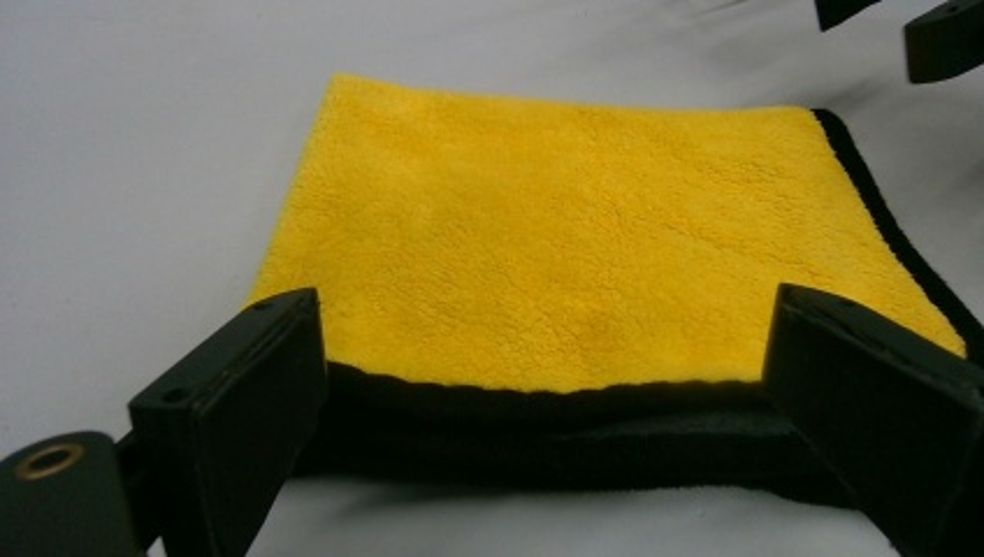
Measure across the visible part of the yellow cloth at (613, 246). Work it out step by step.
Real size ≈ 20.9 cm
Opposite edges: (280, 223), (900, 266)
Size in the image = √((900 − 280)² + (266 − 223)²) = 621 px
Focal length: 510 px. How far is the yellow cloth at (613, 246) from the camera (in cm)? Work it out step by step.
Distance from the camera = focal length × real size ÷ size in the image = 510 × 20.9 ÷ 621 = 17.2 cm
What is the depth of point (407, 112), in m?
0.20
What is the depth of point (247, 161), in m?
0.20
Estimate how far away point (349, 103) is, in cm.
20.5
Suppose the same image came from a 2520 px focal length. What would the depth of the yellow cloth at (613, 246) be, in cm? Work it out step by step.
Distance from the camera = focal length × real size ÷ size in the image = 2520 × 20.9 ÷ 621 = 84.8 cm
